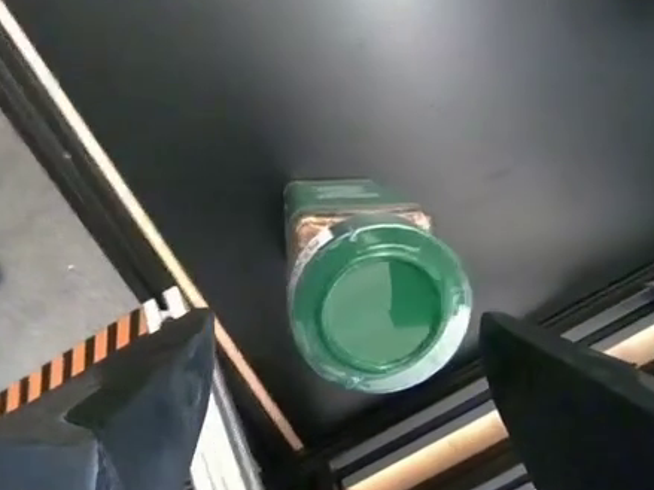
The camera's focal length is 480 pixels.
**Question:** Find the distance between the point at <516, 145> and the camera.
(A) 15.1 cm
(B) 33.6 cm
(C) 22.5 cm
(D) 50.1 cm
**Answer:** (C) 22.5 cm

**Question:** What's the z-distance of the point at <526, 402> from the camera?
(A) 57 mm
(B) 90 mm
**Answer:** (B) 90 mm

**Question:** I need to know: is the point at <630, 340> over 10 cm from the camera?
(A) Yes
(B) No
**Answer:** (A) Yes

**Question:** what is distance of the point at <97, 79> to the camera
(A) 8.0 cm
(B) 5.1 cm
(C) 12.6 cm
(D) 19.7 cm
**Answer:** (D) 19.7 cm

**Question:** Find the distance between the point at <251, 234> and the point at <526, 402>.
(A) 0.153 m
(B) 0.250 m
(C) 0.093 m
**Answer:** (A) 0.153 m

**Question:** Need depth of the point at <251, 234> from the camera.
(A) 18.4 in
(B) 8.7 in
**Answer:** (B) 8.7 in

